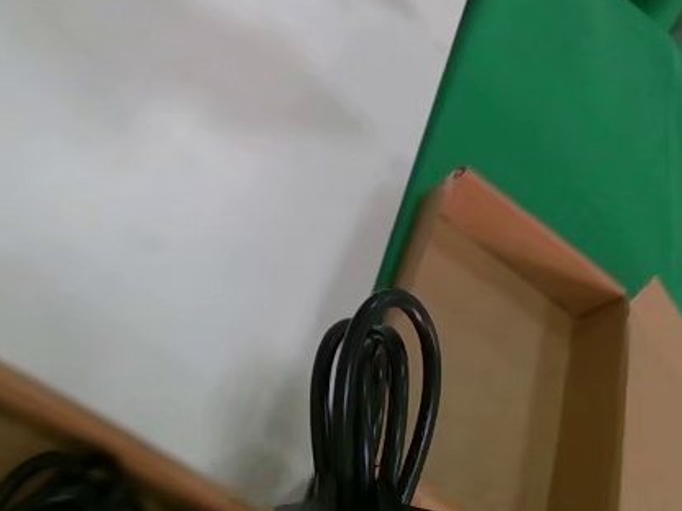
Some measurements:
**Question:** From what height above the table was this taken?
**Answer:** 33.4 cm

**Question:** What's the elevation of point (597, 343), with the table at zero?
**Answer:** 2.2 cm

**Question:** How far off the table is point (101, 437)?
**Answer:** 5.2 cm

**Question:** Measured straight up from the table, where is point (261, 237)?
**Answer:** 0.0 cm

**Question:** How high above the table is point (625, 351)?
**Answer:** 4.7 cm

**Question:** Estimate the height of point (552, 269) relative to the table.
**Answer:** 2.1 cm

